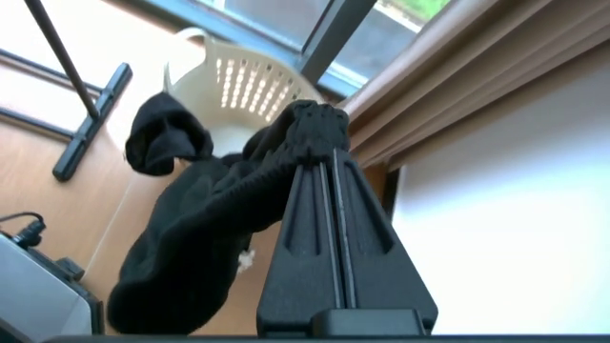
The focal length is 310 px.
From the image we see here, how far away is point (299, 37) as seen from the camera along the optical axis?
1.136m

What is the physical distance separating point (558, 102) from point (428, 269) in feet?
1.630

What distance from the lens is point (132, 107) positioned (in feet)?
2.954

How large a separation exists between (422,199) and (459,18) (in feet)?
1.819

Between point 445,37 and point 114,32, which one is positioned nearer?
point 445,37

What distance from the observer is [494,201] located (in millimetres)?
713

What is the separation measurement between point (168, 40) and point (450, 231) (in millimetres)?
1010

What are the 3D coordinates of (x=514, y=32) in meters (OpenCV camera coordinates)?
(0.388, -0.255, 0.562)

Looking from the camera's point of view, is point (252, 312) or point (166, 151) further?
point (252, 312)

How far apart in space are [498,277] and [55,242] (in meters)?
1.035

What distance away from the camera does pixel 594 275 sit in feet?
1.582

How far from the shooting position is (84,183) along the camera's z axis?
0.813 metres

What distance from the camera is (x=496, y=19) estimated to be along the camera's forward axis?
0.539 metres

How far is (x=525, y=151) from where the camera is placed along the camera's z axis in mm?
680

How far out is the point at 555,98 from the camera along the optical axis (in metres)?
0.646

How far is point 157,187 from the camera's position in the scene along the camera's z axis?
34.67 inches

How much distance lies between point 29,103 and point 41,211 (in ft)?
0.953

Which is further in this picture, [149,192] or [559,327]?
[149,192]

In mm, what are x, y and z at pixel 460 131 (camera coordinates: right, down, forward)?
(451, -115, 882)

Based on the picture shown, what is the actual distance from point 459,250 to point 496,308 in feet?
0.542

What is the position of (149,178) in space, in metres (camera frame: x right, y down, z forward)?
(-0.441, 0.022, 0.875)
